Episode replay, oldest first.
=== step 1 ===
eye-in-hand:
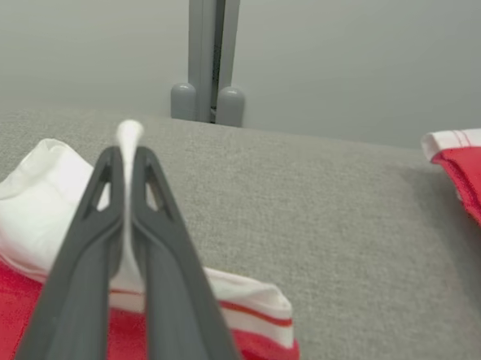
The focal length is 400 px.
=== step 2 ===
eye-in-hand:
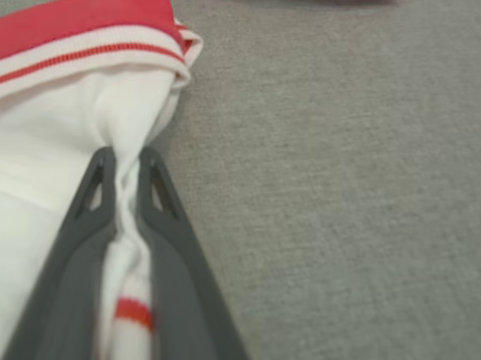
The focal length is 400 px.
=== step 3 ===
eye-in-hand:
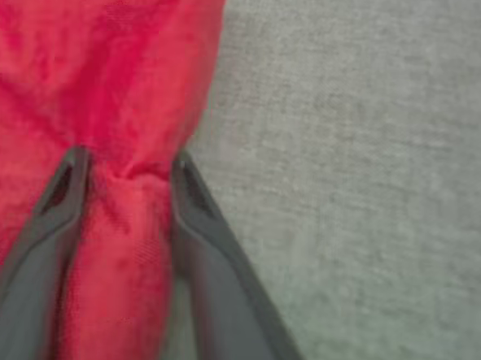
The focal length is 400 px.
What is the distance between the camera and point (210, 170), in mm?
~99 mm
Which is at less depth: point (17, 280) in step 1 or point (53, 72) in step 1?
point (17, 280) in step 1
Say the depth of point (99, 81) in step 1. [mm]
~610 mm
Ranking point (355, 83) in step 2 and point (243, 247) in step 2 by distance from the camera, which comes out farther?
point (355, 83) in step 2
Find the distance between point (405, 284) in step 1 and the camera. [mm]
~218 mm
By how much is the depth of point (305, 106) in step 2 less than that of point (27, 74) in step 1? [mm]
444 mm
